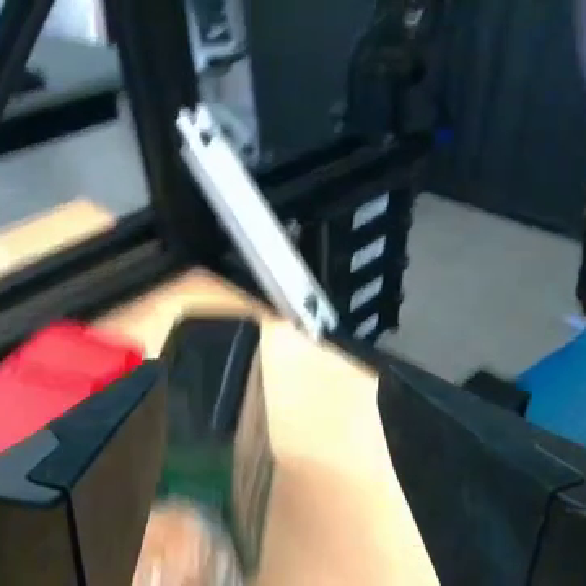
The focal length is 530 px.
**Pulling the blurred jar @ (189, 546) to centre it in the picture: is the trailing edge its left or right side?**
left

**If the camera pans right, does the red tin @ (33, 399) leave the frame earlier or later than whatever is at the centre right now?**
earlier

